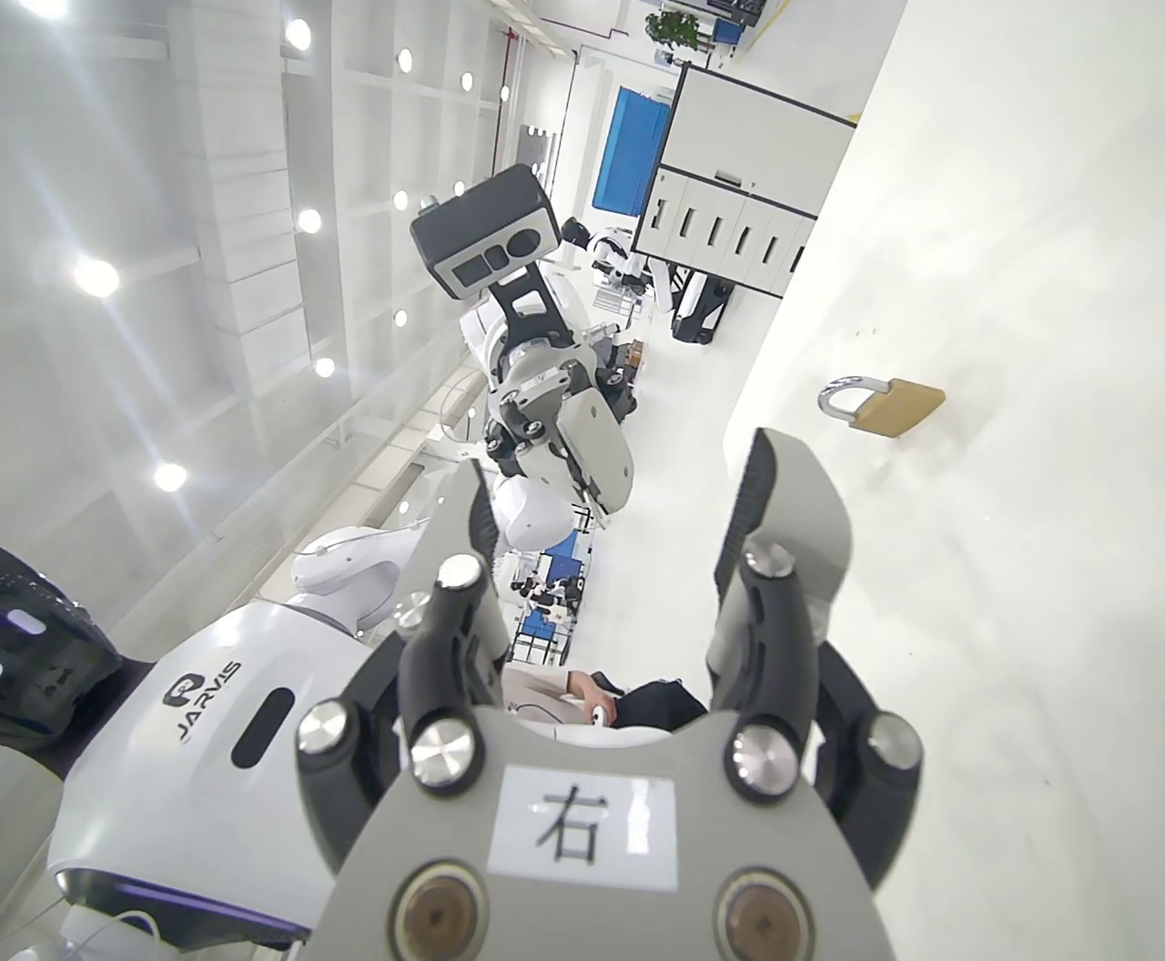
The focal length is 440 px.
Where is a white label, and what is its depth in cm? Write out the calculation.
Location: (564, 825)
Opposite edges: (495, 820), (677, 836)
Span in the image = sqrt((677 - 495)^2 + (836 - 820)^2) = 183 px
True span: about 2.2 cm
Distance from the camera = focal length * true span / span in the image = 440 * 2.2 / 183 = 5.3 cm
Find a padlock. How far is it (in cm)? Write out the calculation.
Location: (899, 405)
Opposite edges: (821, 389), (926, 416)
Span in the image = sqrt((926 - 821)^2 + (416 - 389)^2) = 108 px
True span: about 6.4 cm
Distance from the camera = focal length * true span / span in the image = 440 * 6.4 / 108 = 26.1 cm
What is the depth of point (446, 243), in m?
0.20
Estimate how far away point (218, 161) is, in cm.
261.9
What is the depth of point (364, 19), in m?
3.22
